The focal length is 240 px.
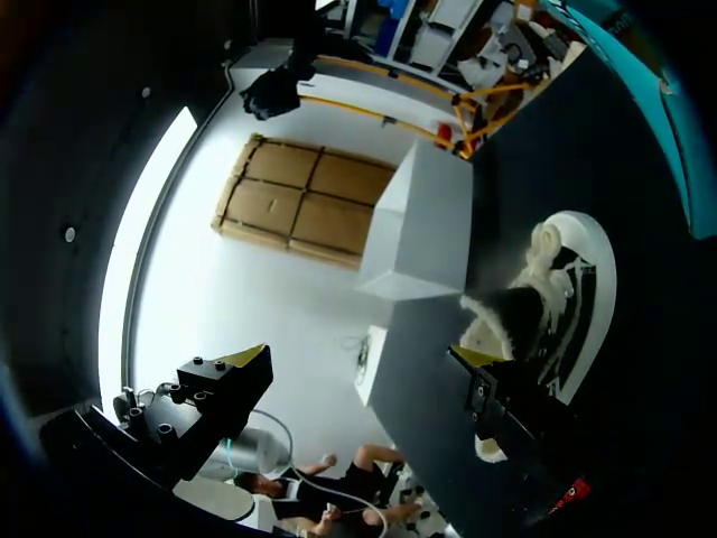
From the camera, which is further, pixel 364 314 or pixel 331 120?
pixel 331 120

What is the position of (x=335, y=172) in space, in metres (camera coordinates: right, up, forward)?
(-0.169, 0.654, 1.556)

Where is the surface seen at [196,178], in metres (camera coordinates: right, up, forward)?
(-1.317, 0.706, 1.493)

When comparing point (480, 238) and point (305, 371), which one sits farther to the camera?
point (305, 371)

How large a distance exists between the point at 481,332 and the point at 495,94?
2.202 m

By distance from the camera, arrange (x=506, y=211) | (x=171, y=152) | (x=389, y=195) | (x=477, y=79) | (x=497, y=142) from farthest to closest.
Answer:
(x=477, y=79) → (x=171, y=152) → (x=389, y=195) → (x=497, y=142) → (x=506, y=211)

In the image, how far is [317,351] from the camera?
1493mm

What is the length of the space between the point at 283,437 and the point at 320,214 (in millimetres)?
1628

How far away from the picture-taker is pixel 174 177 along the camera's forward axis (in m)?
1.420

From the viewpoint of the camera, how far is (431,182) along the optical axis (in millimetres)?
421

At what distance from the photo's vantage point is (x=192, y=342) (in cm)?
132.9

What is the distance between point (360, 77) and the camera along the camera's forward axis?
1571 mm

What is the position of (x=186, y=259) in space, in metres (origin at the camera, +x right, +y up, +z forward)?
(-1.270, 0.050, 1.407)

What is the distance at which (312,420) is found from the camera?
1413 millimetres

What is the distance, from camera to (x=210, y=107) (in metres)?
1.544

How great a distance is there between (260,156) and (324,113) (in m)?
0.700

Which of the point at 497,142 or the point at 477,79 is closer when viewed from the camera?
the point at 497,142

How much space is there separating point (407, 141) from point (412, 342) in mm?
1772

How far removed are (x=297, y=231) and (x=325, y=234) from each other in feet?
0.595

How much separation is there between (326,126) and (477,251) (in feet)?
5.978

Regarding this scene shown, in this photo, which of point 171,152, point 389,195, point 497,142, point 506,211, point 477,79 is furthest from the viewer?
point 477,79

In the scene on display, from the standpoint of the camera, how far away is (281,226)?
145.7 cm

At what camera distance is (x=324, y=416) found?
143.4cm
